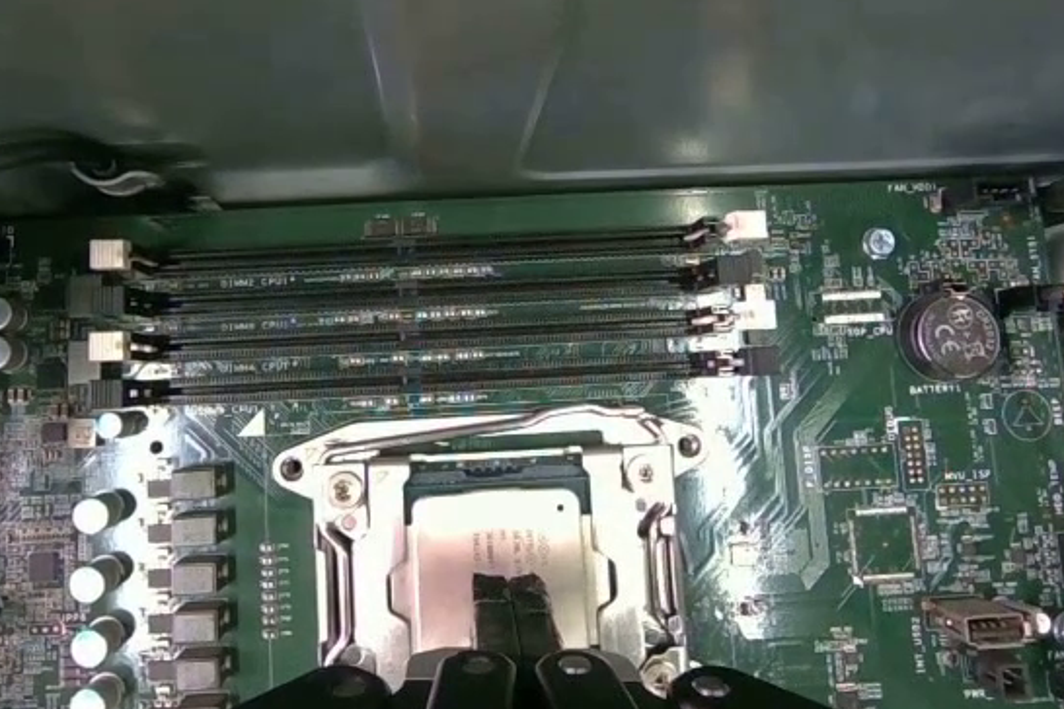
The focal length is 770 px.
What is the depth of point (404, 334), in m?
0.18
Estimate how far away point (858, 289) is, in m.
0.19
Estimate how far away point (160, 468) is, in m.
0.18
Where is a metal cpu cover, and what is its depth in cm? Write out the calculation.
Location: (560, 493)
Endpoints: (317, 559), (675, 530)
Size in pixels = sqrt((675 - 317)**2 + (559 - 530)**2) = 359 px
Real size ~ 8.2 cm
Distance = focal length * real size / size in pixels = 770 * 8.2 / 359 = 17.6 cm
